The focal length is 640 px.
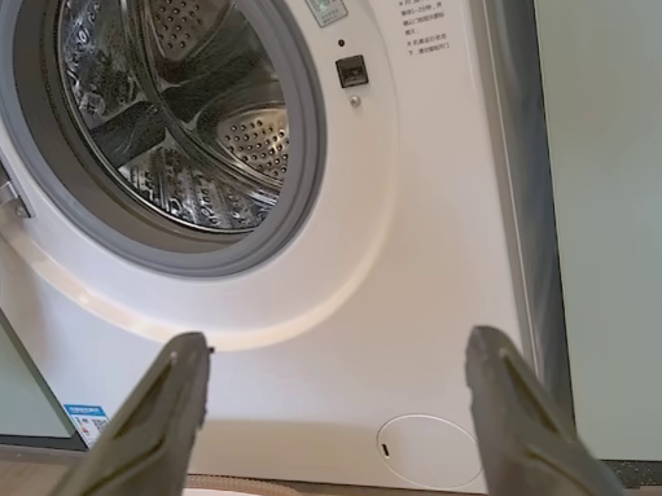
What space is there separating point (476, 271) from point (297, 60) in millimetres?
225

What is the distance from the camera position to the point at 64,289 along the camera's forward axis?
2.302ft

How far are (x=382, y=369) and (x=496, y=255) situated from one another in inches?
6.89

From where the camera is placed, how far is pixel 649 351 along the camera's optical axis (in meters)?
0.528

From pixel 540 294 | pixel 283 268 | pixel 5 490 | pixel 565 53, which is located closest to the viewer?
pixel 565 53

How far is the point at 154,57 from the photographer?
90.8cm

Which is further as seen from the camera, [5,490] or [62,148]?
[5,490]

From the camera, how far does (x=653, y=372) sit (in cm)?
53.7

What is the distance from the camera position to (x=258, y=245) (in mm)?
609

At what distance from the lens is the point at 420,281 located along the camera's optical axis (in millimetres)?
550

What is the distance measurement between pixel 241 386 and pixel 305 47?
1.244 feet

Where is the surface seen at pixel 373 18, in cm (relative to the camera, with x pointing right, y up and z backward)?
(3.1, 16.6, -45.9)

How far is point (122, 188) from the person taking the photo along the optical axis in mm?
714

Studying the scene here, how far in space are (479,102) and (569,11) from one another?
83mm

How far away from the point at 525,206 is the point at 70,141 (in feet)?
1.563

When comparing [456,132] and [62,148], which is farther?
[62,148]

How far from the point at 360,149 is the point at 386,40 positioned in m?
0.099

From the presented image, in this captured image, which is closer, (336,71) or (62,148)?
(336,71)

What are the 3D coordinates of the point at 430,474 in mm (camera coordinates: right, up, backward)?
(107, -245, -679)

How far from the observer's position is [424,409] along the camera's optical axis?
63.2 cm

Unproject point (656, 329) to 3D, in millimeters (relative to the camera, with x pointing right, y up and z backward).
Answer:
(266, -68, -516)

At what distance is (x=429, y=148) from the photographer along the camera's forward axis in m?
0.483

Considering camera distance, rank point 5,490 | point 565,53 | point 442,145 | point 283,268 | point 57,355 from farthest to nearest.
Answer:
point 5,490
point 57,355
point 283,268
point 442,145
point 565,53
